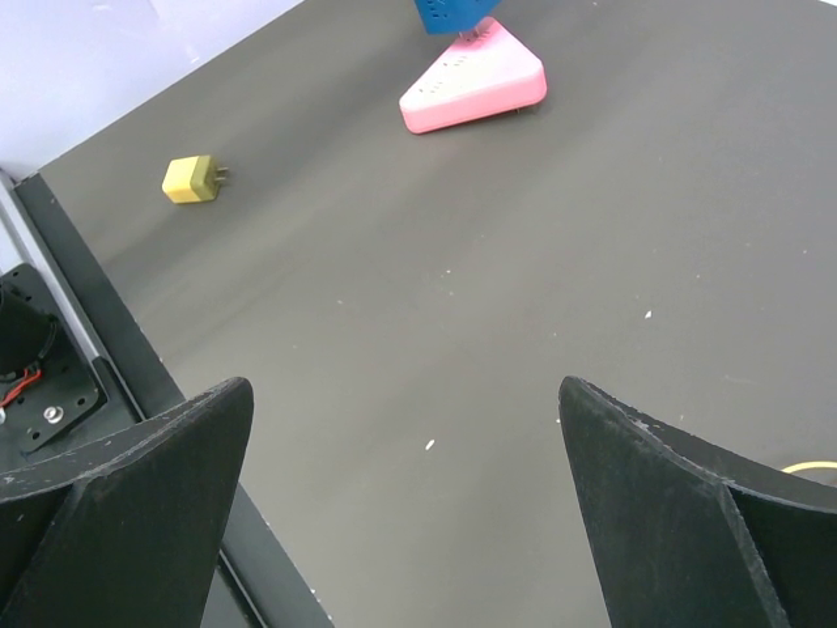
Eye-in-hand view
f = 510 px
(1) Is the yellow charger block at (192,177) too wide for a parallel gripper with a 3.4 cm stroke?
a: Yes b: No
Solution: a
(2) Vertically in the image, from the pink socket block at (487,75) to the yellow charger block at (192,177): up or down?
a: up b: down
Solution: b
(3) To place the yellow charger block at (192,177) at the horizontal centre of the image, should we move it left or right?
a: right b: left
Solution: a
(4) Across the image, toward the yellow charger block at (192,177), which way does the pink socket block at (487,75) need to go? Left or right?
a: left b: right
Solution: a
